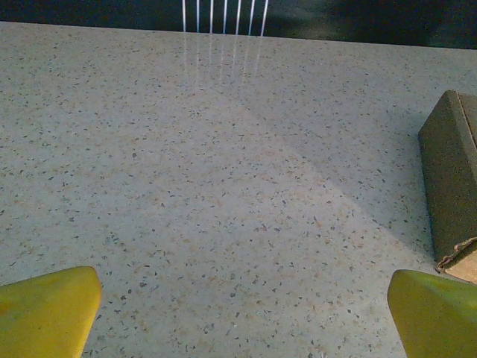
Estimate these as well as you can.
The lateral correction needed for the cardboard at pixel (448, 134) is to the right.
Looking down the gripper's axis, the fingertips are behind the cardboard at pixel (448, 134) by 0.162 meters.
